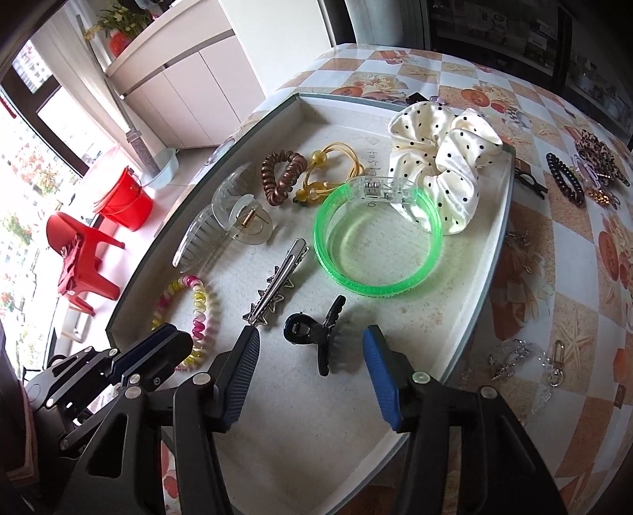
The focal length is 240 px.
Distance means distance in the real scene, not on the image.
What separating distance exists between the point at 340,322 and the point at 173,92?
1298 millimetres

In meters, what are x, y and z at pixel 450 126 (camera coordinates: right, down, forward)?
(0.091, -0.092, 0.117)

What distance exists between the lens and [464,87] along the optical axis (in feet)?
0.691

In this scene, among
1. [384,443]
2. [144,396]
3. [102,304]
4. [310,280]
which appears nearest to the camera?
[144,396]

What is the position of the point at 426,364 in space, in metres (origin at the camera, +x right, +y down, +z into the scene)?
(0.063, 0.051, 0.115)

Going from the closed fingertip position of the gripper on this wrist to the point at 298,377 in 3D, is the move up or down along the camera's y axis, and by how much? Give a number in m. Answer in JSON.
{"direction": "down", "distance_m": 0.025}

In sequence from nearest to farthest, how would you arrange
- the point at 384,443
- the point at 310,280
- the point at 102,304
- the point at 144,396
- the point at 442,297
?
1. the point at 144,396
2. the point at 384,443
3. the point at 442,297
4. the point at 310,280
5. the point at 102,304

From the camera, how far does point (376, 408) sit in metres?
0.113

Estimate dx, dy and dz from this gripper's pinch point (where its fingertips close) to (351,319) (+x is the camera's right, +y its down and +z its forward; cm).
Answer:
(2.2, -0.9, 0.6)

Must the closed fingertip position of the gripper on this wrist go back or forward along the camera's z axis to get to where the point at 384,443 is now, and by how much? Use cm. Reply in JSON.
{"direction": "back", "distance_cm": 2.6}

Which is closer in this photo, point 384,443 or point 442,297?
point 384,443

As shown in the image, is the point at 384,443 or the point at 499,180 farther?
the point at 499,180

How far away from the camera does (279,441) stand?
0.117 m

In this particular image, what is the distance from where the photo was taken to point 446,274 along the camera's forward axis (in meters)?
0.129

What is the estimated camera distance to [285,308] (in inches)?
5.81

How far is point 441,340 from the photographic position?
0.385ft

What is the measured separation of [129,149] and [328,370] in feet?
5.616

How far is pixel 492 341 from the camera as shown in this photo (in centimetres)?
11.2

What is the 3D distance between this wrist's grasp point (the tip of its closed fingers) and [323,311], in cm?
1.8

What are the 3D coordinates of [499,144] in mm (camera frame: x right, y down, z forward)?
(108, -72, 93)

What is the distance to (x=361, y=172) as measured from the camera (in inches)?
6.65

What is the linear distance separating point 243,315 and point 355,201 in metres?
0.106

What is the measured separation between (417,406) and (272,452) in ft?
0.333

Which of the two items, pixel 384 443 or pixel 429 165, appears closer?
pixel 384 443

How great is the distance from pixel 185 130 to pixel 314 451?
150.3cm

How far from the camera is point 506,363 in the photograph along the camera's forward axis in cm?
10.4

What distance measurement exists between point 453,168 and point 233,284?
16.0 cm
